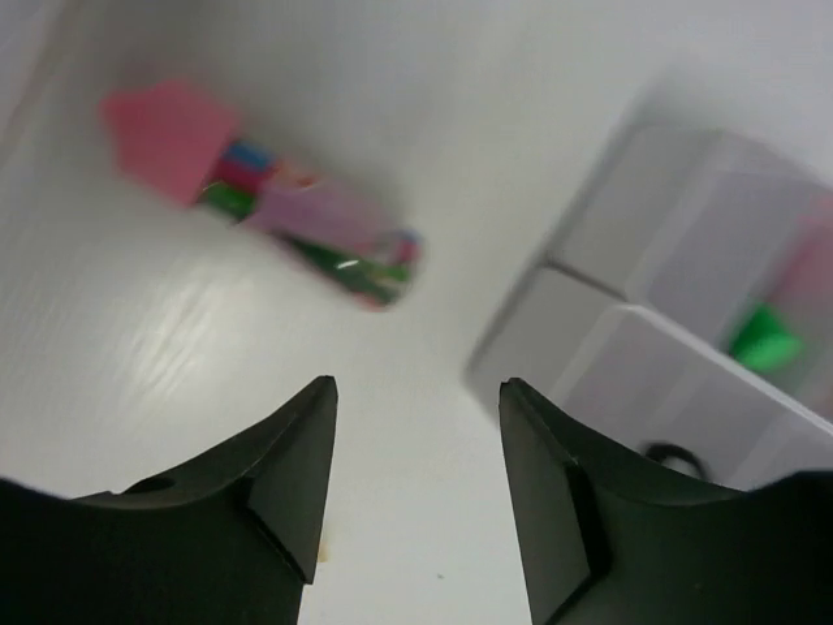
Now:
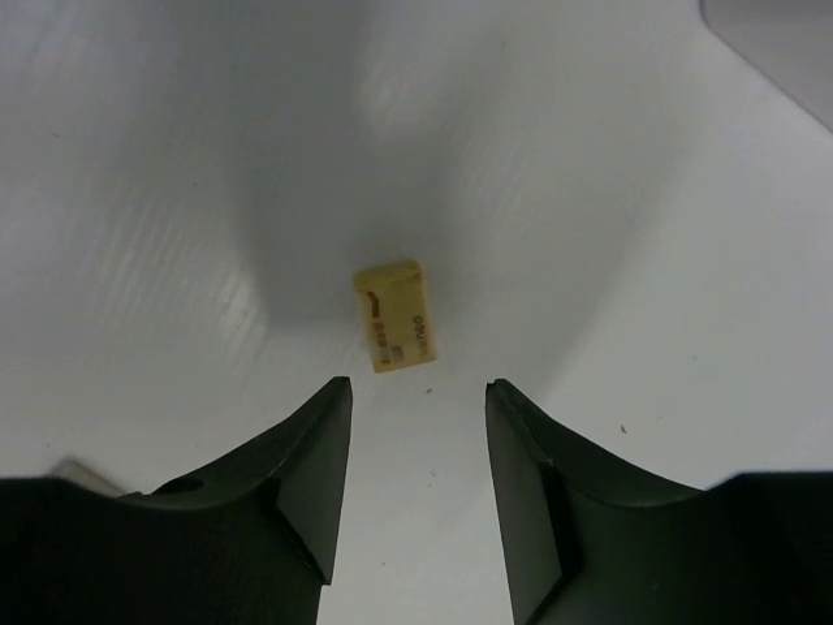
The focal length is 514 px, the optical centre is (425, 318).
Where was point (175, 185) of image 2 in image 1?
hidden
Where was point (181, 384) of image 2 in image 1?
hidden
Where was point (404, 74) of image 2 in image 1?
hidden
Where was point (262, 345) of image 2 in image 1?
hidden
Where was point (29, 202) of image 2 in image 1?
hidden
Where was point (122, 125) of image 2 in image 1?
hidden
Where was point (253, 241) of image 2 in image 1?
hidden
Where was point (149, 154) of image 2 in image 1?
hidden
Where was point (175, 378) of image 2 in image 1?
hidden
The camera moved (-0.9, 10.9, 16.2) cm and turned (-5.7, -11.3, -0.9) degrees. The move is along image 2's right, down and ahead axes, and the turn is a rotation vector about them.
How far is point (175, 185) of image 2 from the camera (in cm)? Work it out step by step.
Same point in image 1: hidden, so can't triangulate
Depth: about 14.5 cm
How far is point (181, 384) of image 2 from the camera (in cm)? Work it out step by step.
Same point in image 1: hidden, so can't triangulate
Depth: about 17.1 cm
